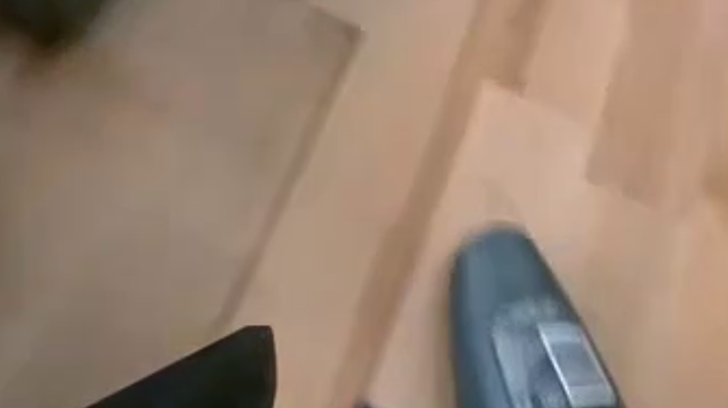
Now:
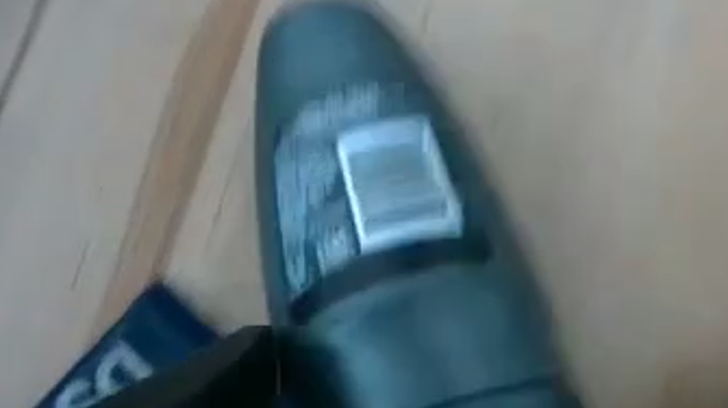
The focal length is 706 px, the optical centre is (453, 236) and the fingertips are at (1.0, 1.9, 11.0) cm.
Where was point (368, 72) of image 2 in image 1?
[542, 286]
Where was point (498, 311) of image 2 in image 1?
out of view
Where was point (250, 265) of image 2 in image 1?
[427, 400]
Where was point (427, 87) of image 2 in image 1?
[564, 298]
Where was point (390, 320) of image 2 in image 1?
out of view
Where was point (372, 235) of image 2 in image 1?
[575, 396]
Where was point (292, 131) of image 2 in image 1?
[505, 318]
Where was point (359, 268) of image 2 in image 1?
out of view
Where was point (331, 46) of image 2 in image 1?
[519, 264]
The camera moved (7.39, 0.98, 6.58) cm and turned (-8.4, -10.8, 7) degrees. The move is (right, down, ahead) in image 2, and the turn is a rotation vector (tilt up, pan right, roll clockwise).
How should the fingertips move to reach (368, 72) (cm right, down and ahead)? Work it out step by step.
Match in image 1: (542, 286)
Lens distortion: small
Without the rotation = (542, 286) rotated by (8.4, 10.8, -7) degrees = (682, 162)
Disparity in x = 682 − 368 = 314 px
Pixels from centre = 682 − 453 = 229 px
Depth = (focal length × move right − pixels from centre × move ahead) ÷ disparity = (706 × 7.39 − 229 × 6.58) ÷ 314 = (5217.34 − 1506.82) ÷ 314 = 3710.52 ÷ 314 = 11.8 cm
Right of the camera = (x − centre x) × depth ÷ focal length = (368 − 453) × 11.8 ÷ 706 = -1.4 cm
Down from the camera = (y − centre y) × depth ÷ focal length = (72 − 236) × 11.8 ÷ 706 = -2.7 cm
From the fingertips = (right, down, depth) − fingertips = (-1.4, -2.7, 11.8) − (1.0, 1.9, 11.0) = (-2.4, -4.6, 0.8) cm
Would closing now pinch that exact spot? no
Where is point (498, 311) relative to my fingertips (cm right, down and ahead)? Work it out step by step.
Match in image 1: out of view, so can't triangulate
Estimated depth ≈ 10.1 cm
Right of the camera = (x − centre x) × depth ÷ focal length = (498 − 453) × 10.1 ÷ 706 = 0.6 cm
Down from the camera = (y − centre y) × depth ÷ focal length = (311 − 236) × 10.1 ÷ 706 = 1.1 cm
From the fingertips = (right, down, depth) − fingertips = (0.6, 1.1, 10.1) − (1.0, 1.9, 11.0) = (-0.4, -0.8, -0.9) cm
Would closing now pinch that exact spot? maybe
